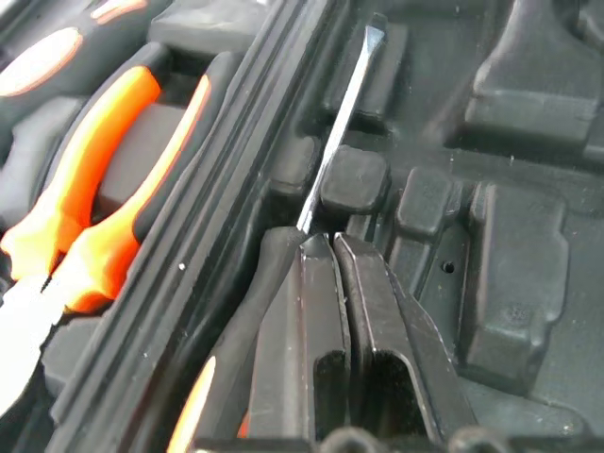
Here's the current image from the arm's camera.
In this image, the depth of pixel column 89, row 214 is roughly 12.2 centimetres.
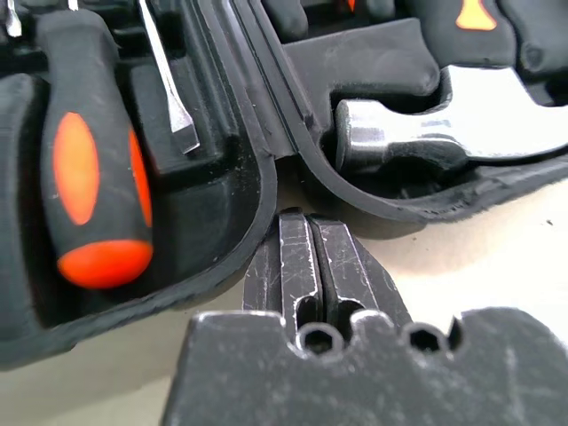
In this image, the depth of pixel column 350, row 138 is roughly 10.4 centimetres.
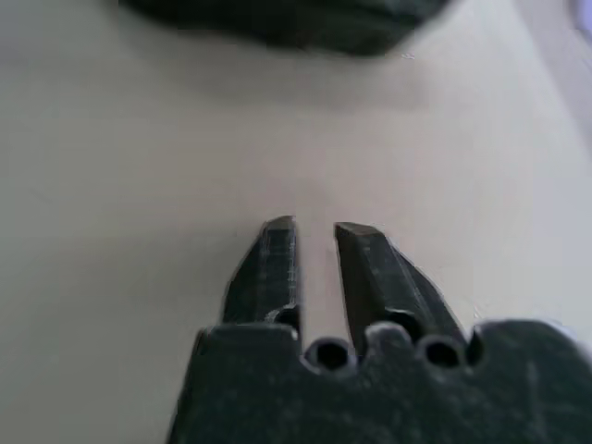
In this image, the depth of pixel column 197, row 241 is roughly 9.4 centimetres.
